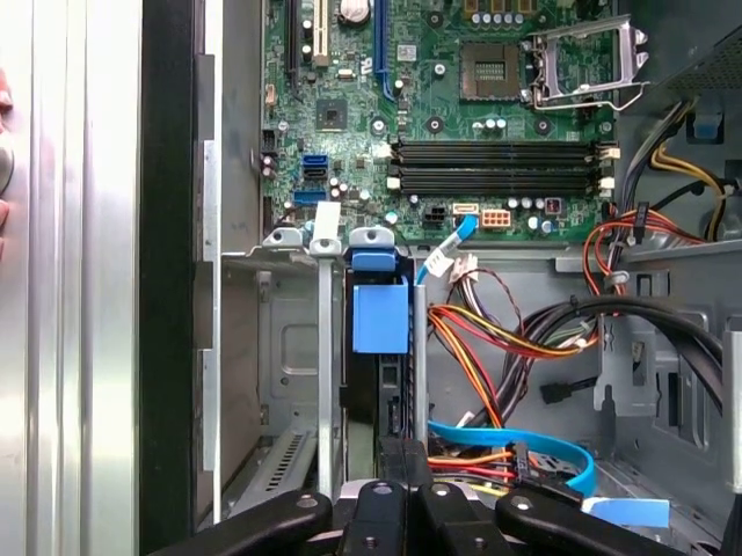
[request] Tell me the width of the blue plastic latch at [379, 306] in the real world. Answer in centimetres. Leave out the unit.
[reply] 2.1
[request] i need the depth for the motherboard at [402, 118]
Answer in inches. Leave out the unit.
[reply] 12.6
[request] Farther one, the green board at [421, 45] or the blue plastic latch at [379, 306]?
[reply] green board
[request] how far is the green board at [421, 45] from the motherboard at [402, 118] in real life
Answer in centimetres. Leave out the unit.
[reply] 5.4
